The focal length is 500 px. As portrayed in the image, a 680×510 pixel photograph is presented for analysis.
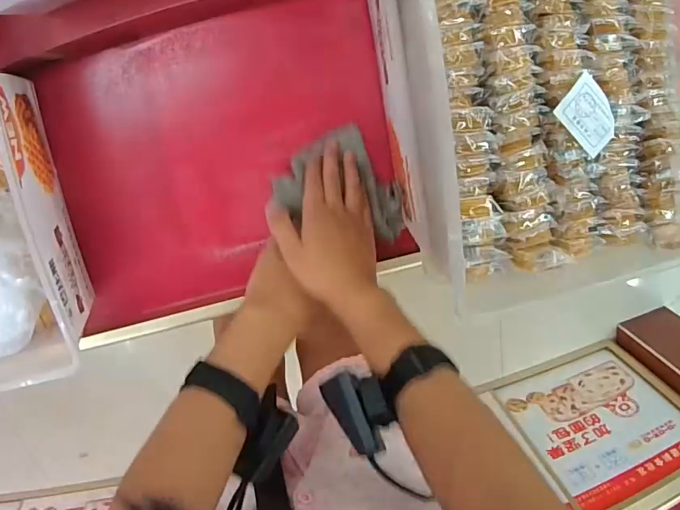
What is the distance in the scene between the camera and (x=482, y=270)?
39.2cm

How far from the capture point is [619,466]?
1.041 metres

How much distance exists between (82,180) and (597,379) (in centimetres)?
145.8

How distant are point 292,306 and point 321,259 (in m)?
0.050

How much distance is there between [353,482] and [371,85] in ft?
1.284

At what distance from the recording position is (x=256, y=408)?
367 millimetres

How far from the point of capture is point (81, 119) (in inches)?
18.33

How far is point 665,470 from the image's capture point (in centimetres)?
96.1

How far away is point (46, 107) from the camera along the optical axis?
0.463 m

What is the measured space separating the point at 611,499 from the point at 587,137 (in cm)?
96.7

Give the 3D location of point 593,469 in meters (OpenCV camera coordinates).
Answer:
(0.635, 0.535, 1.054)

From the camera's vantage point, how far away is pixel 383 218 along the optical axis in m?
0.516

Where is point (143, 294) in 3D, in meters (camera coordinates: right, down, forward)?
(-0.216, 0.042, 0.520)

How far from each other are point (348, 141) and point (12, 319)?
0.373 m

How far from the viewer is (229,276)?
0.534m

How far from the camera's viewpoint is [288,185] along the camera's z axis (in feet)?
1.599

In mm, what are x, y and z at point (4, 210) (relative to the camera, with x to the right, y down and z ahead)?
(-302, -43, 376)
